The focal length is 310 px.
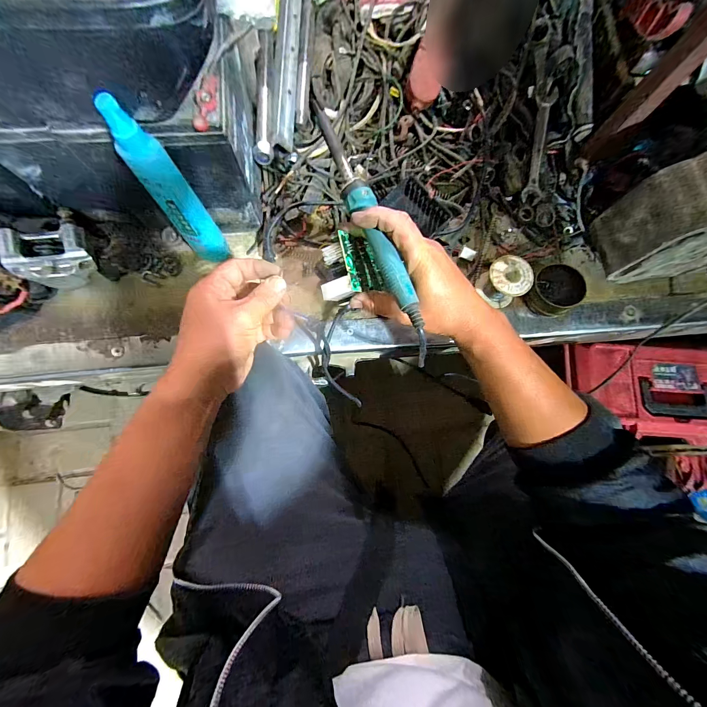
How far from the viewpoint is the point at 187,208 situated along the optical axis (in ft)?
1.11

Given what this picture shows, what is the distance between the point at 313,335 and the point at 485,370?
0.22 m

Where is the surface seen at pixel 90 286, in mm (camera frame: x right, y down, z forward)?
(-344, -88, 407)

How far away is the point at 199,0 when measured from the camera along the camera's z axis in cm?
20.7

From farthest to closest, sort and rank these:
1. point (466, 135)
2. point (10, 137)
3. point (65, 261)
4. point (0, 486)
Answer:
1. point (0, 486)
2. point (466, 135)
3. point (65, 261)
4. point (10, 137)

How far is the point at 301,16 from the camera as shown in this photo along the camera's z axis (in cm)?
45.6

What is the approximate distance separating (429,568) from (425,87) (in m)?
0.61

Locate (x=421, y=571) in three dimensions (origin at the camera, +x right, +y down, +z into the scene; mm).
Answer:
(75, 238, 341)

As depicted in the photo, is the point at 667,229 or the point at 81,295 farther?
the point at 81,295

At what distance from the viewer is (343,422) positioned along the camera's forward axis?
701 millimetres

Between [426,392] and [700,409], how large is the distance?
498 millimetres

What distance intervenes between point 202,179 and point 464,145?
0.35 m

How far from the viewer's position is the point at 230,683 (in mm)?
161

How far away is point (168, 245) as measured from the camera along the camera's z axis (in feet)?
1.40

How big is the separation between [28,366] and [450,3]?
29.55 inches

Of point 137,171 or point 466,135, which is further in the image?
point 466,135

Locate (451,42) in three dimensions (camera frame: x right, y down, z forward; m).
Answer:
(0.137, -0.434, 0.435)

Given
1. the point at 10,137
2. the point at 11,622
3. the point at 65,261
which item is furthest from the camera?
the point at 65,261

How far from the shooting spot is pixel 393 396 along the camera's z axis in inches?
28.39

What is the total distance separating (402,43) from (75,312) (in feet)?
1.91

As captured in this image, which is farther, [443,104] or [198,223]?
[443,104]

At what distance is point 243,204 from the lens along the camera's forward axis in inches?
15.18

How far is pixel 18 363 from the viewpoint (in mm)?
403
